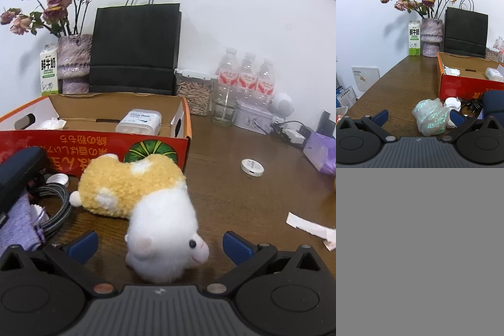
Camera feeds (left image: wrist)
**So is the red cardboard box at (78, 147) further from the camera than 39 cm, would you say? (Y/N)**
N

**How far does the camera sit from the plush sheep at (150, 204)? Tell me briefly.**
The camera is 14.1 cm from the plush sheep at (150, 204).

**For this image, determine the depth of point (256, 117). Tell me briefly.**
The depth is 47.8 cm.

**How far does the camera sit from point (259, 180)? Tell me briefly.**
Roughly 27.8 cm from the viewpoint.

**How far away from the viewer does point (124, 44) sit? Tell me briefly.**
The camera is 45.0 cm from point (124, 44).

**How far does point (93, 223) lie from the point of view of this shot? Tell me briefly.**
That's 17.5 cm.

